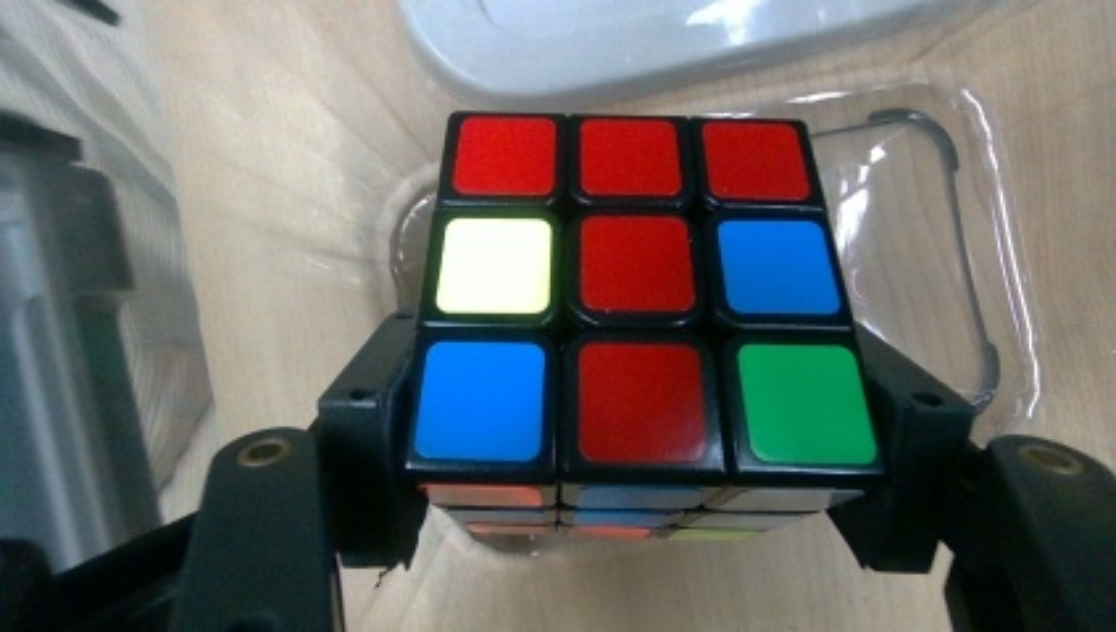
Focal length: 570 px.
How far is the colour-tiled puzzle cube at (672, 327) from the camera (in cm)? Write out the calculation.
True size: about 5.9 cm
Edges: (419, 322), (851, 331)
Size in pixels = sqrt((851 - 419)^2 + (331 - 322)^2) = 432 px
Distance = focal length * true size / size in pixels = 570 * 5.9 / 432 = 7.8 cm
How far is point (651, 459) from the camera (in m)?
0.070
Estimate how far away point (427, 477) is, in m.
0.070
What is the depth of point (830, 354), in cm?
7.6
